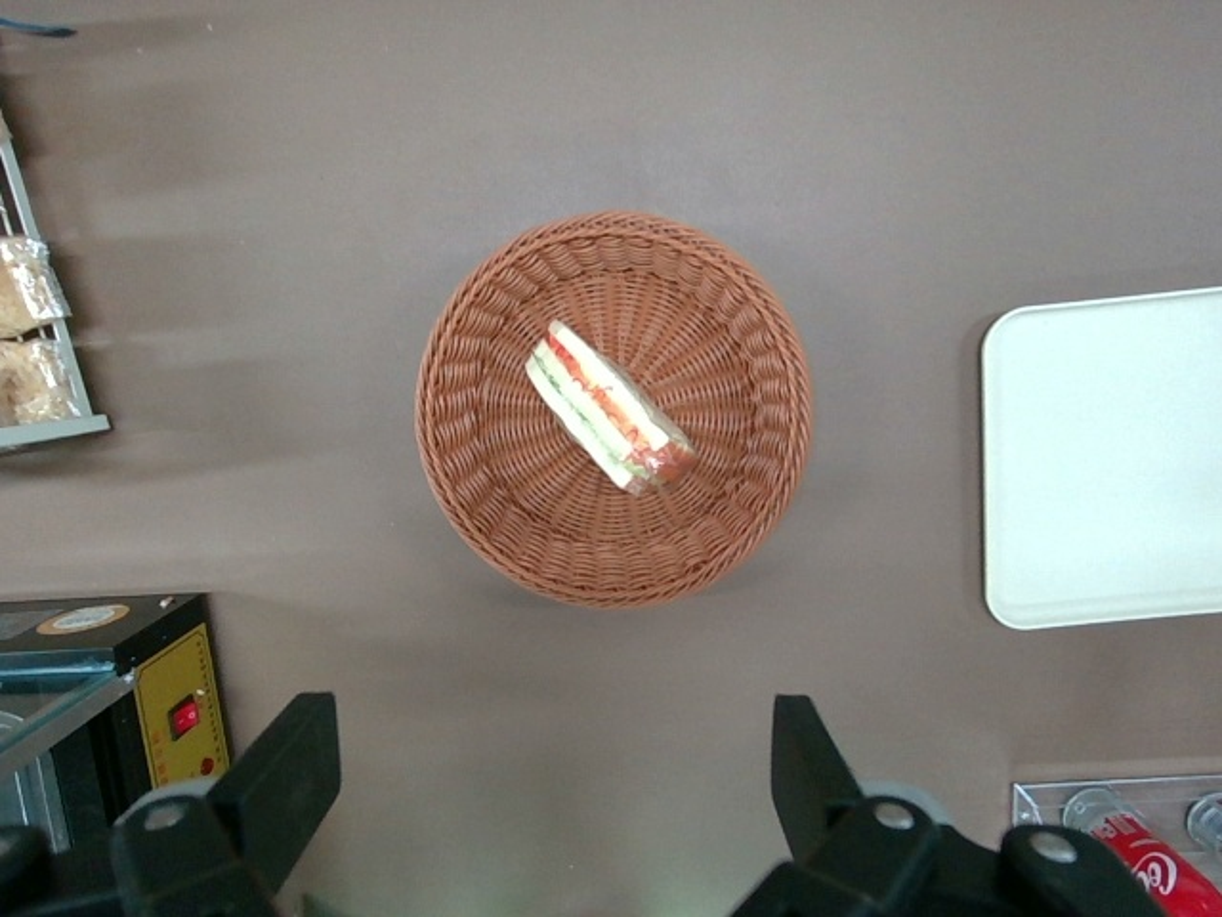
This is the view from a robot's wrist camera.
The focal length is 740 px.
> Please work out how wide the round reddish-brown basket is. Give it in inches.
Roughly 11.5 in.
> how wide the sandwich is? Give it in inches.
Roughly 2.1 in.
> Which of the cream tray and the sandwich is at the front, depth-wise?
The sandwich.
